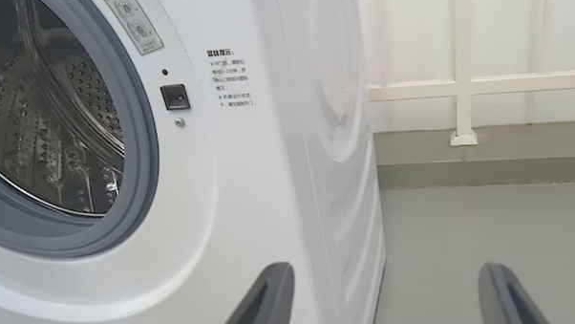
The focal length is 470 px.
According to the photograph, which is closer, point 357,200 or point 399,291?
point 357,200

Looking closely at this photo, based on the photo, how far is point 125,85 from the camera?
0.445 metres

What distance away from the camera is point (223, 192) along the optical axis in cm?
44.5

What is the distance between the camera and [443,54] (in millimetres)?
1183

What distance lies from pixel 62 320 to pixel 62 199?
0.484ft

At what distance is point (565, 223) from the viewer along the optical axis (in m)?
0.919

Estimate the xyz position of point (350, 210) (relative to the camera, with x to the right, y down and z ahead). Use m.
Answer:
(0.081, 0.064, 0.619)

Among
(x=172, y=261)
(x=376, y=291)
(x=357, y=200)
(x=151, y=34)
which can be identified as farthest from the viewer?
(x=376, y=291)

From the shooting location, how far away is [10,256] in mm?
596

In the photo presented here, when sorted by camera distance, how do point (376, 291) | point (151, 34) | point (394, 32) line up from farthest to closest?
point (394, 32) → point (376, 291) → point (151, 34)

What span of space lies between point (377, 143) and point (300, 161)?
2.939 ft

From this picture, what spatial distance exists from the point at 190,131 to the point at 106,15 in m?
0.112

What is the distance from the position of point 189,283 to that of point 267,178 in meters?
0.162

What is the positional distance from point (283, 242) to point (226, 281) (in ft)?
0.277

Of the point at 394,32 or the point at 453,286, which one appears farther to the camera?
the point at 394,32

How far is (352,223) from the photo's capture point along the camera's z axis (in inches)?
24.64

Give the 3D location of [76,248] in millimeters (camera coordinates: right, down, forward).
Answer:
(-231, 97, 561)

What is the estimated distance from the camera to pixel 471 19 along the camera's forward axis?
1.126 meters

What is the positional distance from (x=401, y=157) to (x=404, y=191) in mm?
95

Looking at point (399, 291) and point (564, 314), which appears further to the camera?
point (399, 291)

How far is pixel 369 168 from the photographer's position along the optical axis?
2.518 ft

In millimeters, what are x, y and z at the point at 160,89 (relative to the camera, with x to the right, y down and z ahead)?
(-107, -61, 435)

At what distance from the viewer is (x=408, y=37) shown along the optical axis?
1.193 meters
